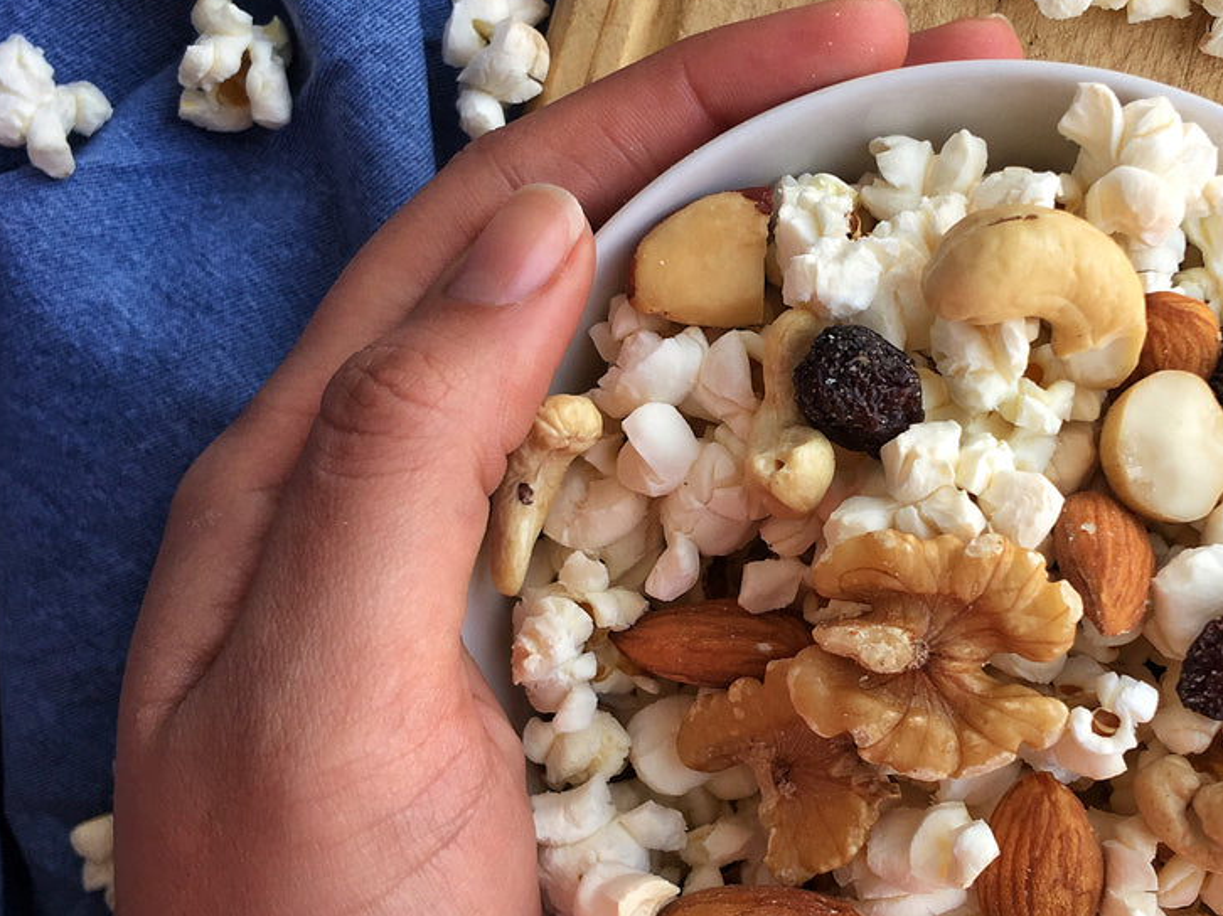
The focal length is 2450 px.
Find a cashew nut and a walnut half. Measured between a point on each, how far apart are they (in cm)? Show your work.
Cashew nut: at (1041, 283), depth ≈ 26.1 cm
Walnut half: at (935, 650), depth ≈ 26.1 cm
Difference across the image ≈ 4.1 cm
Depth difference = 26.1 − 26.1 = 0.0 cm
Total distance = √(difference across the image² + depth difference²) = √(4.1² + 0.0²) = 4.1 cm
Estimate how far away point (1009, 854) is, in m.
0.269
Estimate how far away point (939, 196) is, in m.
0.282
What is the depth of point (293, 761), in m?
0.266
